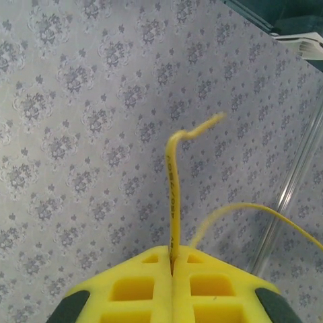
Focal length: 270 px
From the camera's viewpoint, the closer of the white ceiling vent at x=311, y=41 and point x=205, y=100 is point x=205, y=100.
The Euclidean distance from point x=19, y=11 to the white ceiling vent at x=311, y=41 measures 366.3cm.
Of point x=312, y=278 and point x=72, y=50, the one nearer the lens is point x=72, y=50.
